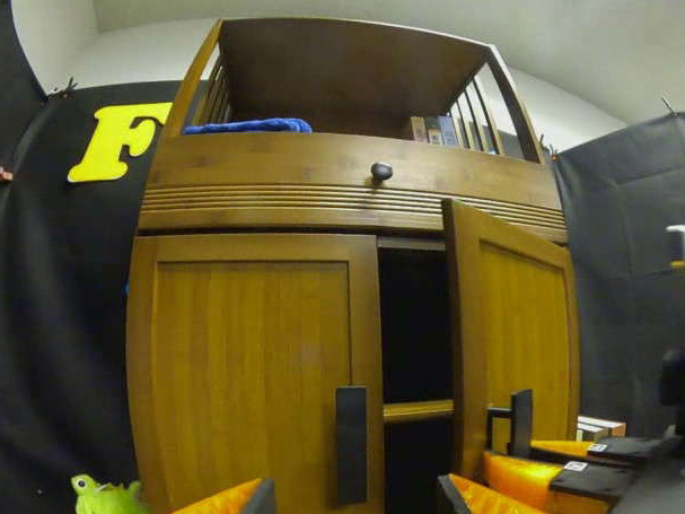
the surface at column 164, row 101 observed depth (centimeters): 93.9
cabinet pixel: column 356, row 189
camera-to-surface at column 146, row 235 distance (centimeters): 38.2
